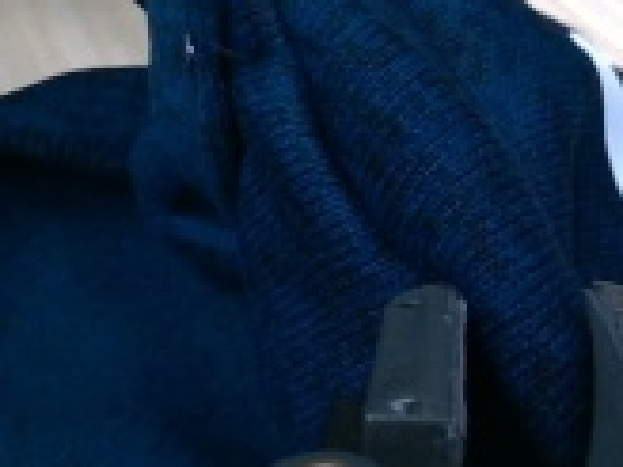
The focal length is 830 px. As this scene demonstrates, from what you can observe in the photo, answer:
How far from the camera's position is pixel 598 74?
16.1 centimetres

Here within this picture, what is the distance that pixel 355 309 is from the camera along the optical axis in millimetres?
109

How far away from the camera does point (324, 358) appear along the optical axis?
0.11 meters

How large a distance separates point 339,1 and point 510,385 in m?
0.07

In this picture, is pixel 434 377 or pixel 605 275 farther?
pixel 605 275

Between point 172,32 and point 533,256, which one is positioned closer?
point 533,256

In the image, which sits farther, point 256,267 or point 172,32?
point 172,32

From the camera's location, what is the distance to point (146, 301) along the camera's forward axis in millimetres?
206

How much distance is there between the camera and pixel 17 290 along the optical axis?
0.21m

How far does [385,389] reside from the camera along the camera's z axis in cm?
7.7

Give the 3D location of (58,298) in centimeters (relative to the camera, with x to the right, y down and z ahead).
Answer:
(-6.0, 1.6, 21.1)

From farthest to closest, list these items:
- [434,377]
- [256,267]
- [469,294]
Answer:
[256,267], [469,294], [434,377]

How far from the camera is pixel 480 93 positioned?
0.14 metres

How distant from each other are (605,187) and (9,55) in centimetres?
21.3

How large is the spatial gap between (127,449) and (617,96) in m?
0.12

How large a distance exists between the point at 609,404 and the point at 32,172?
18.6 cm

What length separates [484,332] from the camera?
0.10 metres

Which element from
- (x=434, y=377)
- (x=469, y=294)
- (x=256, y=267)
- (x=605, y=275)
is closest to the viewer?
(x=434, y=377)

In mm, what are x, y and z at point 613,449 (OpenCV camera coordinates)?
(31, 22, 80)

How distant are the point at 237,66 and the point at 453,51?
4.0 cm

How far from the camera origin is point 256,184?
0.12 m

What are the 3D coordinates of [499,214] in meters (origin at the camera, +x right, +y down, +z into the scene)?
(0.023, -0.002, 0.100)
